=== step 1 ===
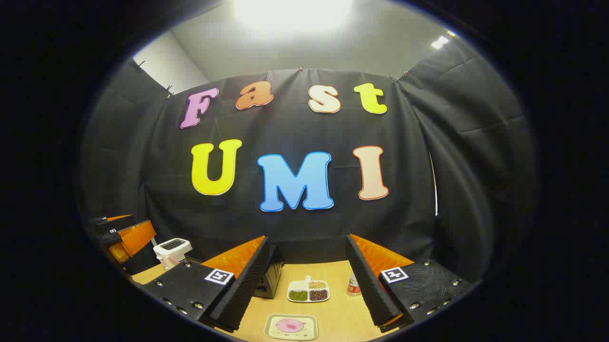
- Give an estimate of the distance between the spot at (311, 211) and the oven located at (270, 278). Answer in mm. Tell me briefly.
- ~390 mm
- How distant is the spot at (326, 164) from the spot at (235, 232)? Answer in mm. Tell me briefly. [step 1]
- Looks like 598 mm.
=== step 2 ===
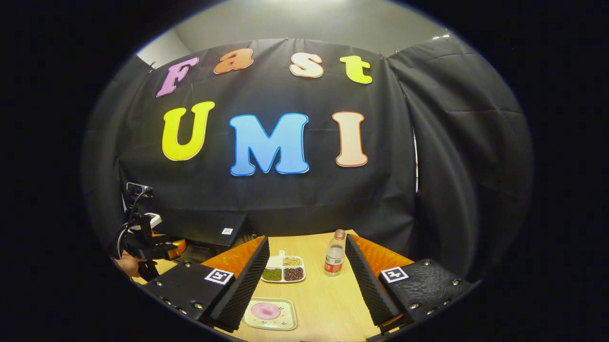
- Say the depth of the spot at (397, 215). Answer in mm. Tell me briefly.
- That's 727 mm.
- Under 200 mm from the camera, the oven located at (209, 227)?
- No
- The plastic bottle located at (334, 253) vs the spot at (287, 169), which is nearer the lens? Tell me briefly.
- The plastic bottle located at (334, 253), it seems.
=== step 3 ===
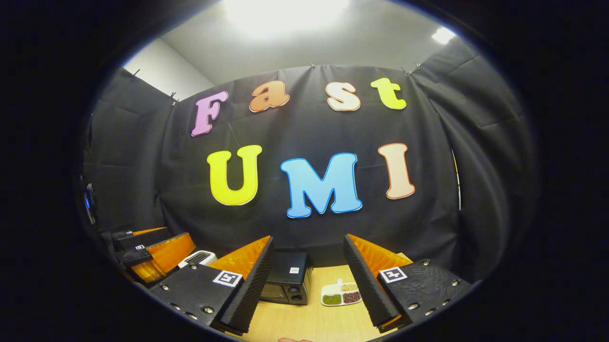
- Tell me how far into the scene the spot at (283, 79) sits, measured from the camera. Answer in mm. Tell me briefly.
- It's about 762 mm away.
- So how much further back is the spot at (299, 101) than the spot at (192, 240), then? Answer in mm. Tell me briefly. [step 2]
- Around 317 mm deeper.
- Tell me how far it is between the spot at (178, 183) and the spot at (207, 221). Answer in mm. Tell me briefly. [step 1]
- Roughly 309 mm in a straight line.
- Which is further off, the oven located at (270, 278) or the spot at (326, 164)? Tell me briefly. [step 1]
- The spot at (326, 164) is more distant.
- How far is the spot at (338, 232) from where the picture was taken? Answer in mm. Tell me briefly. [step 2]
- I'd estimate 389 mm.
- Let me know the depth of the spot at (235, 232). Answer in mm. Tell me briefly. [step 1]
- Depth: 656 mm.
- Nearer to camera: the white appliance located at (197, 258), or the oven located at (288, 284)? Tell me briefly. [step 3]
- I'd say the oven.
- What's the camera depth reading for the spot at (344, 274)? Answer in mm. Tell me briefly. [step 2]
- Maybe 402 mm.
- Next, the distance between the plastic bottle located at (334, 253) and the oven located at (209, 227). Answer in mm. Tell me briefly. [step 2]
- That's roughly 407 mm.
